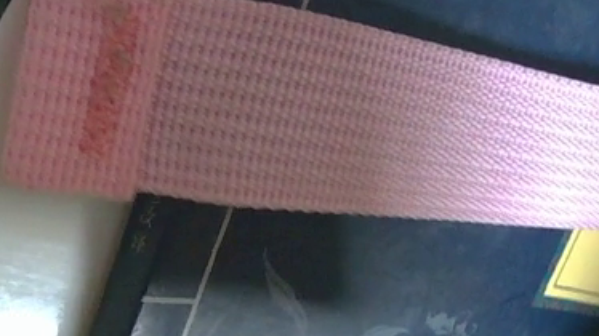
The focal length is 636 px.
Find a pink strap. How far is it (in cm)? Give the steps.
Position in the image: (353, 122)
Edges: (365, 213), (391, 34)
Span in the image = √((391 - 365)² + (213 - 34)²) = 181 px
Actual span ≈ 2.5 cm
Distance from the camera = focal length × actual span / span in the image = 636 × 2.5 / 181 = 8.8 cm
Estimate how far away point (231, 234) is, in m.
0.084
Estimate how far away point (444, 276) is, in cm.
11.0
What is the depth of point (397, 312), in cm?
10.6
